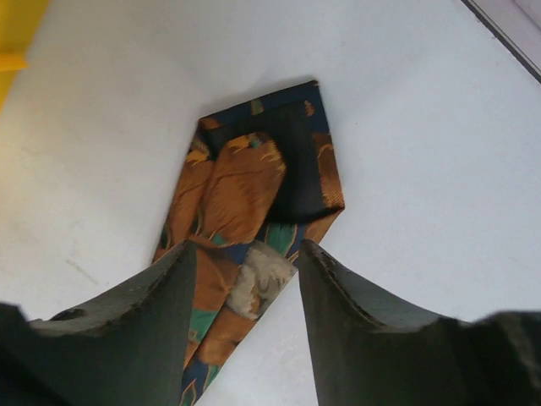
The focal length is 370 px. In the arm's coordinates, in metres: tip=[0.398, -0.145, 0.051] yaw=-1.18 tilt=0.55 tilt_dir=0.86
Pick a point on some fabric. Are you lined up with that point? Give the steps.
Fabric: pixel (258, 200)
Where the gripper would land: (261, 220)
Error right in the picture ≈ -0.002 m
Error up in the picture ≈ 0.009 m
Picture right, in the arm's axes = (cos(yaw), sin(yaw)) = (cos(-1.18), sin(-1.18)) = (0.381, -0.925)
Picture up, in the arm's axes = (-sin(yaw), cos(yaw)) = (0.925, 0.381)
Move = error right * picture right + error up * picture up = -0.002 * (0.381, -0.925) + 0.009 * (0.925, 0.381) = (0.008, 0.005) m
Target = tip + move = (0.398, -0.145) + (0.008, 0.005) = (0.406, -0.140) m
Length of the move = sqrt(0.008^2 + 0.005^2) = 0.009 m
Lined up (within 0.02 m)? 0.009 < 0.02, so yes
